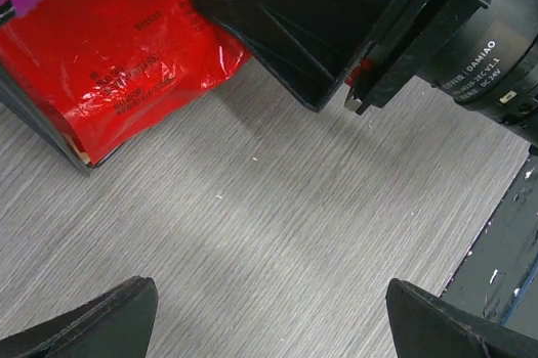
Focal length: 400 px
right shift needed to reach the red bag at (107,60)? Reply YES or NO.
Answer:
NO
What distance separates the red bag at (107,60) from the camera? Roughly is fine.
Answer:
0.17 meters
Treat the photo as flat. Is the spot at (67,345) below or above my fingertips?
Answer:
below
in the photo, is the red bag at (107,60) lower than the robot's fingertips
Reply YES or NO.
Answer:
NO
